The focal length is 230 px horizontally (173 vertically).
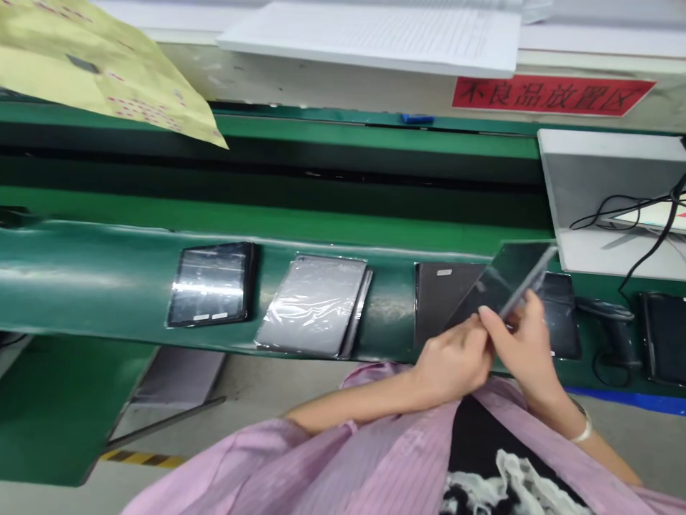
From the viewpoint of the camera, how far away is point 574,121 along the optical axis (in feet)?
0.507

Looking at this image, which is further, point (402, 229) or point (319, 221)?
point (319, 221)

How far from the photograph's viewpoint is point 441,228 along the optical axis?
1.925 ft

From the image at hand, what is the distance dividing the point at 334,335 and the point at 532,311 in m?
0.345

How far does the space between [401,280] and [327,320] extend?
20.5cm

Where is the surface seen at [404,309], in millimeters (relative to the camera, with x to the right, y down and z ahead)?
(142, 159, 512)

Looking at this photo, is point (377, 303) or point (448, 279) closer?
point (448, 279)

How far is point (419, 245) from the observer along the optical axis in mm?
568

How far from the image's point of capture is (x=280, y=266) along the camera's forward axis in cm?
64.1

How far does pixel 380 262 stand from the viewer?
56.5 centimetres

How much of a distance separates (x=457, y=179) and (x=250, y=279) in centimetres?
71.6

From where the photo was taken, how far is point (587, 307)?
0.376 metres

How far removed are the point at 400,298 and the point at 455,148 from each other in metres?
0.667

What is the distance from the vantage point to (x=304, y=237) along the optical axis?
25.64 inches

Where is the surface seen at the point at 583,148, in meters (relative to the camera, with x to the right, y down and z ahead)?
(0.794, -0.489, 0.580)

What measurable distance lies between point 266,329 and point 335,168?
61.5 centimetres

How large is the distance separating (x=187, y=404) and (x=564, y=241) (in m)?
1.747

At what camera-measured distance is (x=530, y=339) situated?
19.1 cm

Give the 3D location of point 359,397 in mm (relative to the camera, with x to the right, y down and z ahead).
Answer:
(20, 210, 261)

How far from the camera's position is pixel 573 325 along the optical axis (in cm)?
39.5
